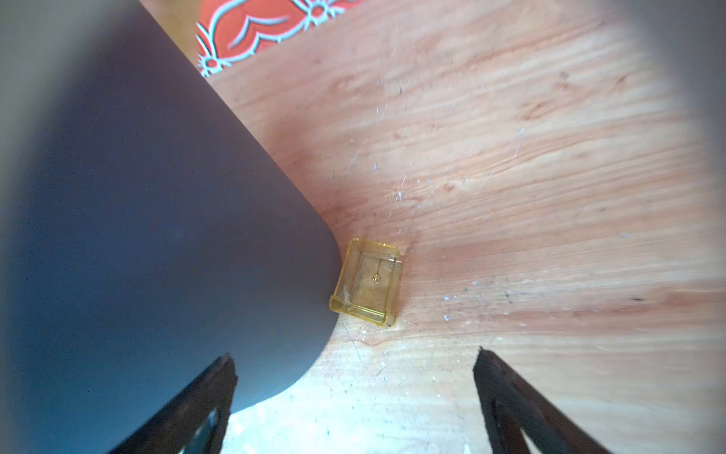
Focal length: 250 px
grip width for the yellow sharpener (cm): 5.4
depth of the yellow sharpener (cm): 23.3
